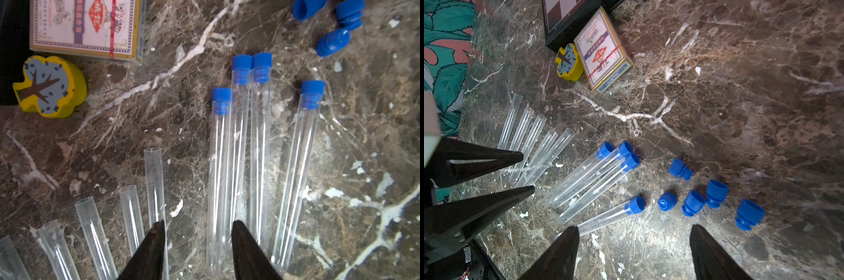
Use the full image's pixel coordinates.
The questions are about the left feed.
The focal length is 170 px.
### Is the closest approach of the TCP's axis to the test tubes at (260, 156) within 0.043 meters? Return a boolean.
false

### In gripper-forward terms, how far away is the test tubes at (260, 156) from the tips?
65 millimeters

